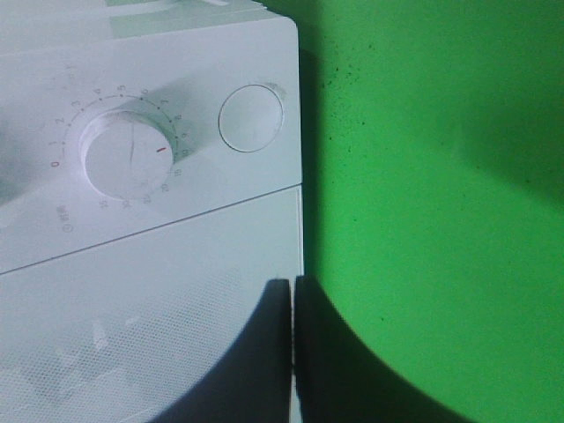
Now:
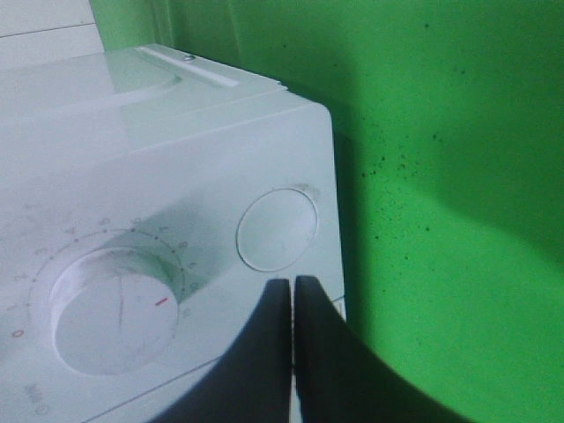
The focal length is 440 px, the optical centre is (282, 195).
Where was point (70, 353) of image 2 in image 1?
[94, 177]
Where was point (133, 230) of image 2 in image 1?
[142, 98]
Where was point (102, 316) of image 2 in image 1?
[118, 153]
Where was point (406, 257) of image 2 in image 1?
[348, 149]
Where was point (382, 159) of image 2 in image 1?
[336, 70]
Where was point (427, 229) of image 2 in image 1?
[362, 122]
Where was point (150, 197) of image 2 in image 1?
[155, 74]
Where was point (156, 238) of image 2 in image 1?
[158, 108]
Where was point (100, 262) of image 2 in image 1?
[118, 115]
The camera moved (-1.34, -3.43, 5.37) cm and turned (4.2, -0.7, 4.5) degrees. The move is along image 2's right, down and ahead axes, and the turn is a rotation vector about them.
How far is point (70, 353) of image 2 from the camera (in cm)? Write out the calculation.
In image 1: (94, 177)
Lens distortion: small
Without the rotation = (94, 177) rotated by (-4.2, 0.7, -4.5) degrees = (101, 224)
Disparity in y = 224 − 353 = -129 px
Pixels from centre = 224 − 195 = 29 px
Depth = (focal length × move down − pixels from centre × move ahead) ÷ disparity = (440 × (-3.43) − 29 × 5.37) ÷ (-129) = (-1509.2 − 155.73) ÷ (-129) = -1664.93 ÷ (-129) = 12.9 cm
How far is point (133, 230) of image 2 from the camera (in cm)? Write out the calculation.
In image 1: (142, 98)
Lens distortion: small
Without the rotation = (142, 98) rotated by (-4.2, 0.7, -4.5) degrees = (144, 142)
Disparity in y = 142 − 230 = -88 px
Pixels from centre = 142 − 195 = -53 px
Depth = (focal length × move down − pixels from centre × move ahead) ÷ disparity = (440 × (-3.43) − (-53) × 5.37) ÷ (-88) = (-1509.2 − (-284.61)) ÷ (-88) = -1224.59 ÷ (-88) = 13.9 cm
